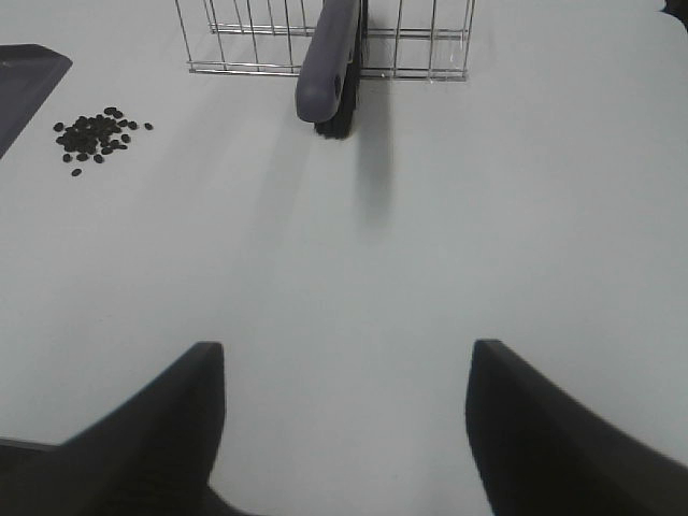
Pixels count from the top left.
Q1. Pick the farther one: the brush at (331, 59) or the beans at (95, 133). Return JSON.
A1. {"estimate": "beans"}

Q2. Identify the one closer to the camera: the surface at (81, 490) or the surface at (420, 58). Return JSON.
A2. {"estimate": "surface at (81, 490)"}

Q3. depth from camera for the surface at (305, 454)
Measure in cm. Return JSON.
A3. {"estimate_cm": 33.7}

Q4. Can you estimate how far the brush at (331, 59) is from the beans at (95, 133) (cm)? Return JSON.
A4. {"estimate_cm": 28.3}

Q5. Is the surface at (646, 479) or the surface at (165, 84) the nearer one? Return JSON.
A5. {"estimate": "surface at (646, 479)"}

